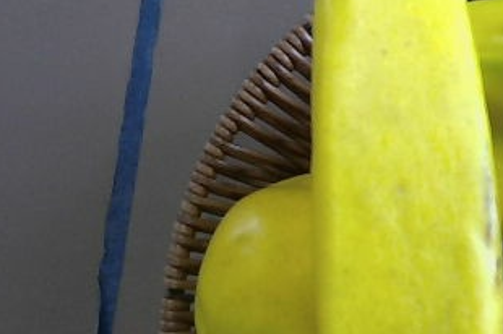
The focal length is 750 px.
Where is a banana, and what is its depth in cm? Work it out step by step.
Position in the image: (404, 192)
Endpoints: (314, 184), (492, 178)
Apparent size = √((492 − 314)² + (184 − 178)²) = 178 px
Actual size ≈ 3.5 cm
Distance from the camera = focal length × actual size / apparent size = 750 × 3.5 / 178 = 14.7 cm
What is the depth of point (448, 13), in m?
0.16
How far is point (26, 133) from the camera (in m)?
0.31
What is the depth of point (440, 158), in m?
0.15
